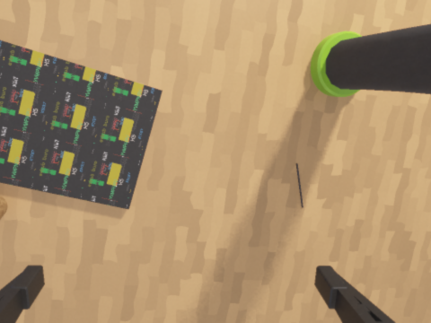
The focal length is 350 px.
Distance of the spot at (x=58, y=270) from the lens in centimeters? Round it. Approximately 46 centimeters.
What's the camera's distance to the spot at (x=71, y=195) in centimeters? Round it. Approximately 44 centimeters.
Is the separation between the book at pixel (x=41, y=122) and the camera under 30 centimeters? (Y/N) N.
More than 100 centimeters between the camera and the spot at (x=342, y=127)? (Y/N) N.
please estimate depth for the spot at (x=230, y=239)
Report lengths in centimeters. Round it. Approximately 53 centimeters.
Is the spot at (x=351, y=179) nearer the camera than the spot at (x=181, y=42), or is it the reverse? The spot at (x=181, y=42).
How far does the spot at (x=124, y=212) lie from the point of view of this shot in centimeters? Round it. Approximately 48 centimeters.
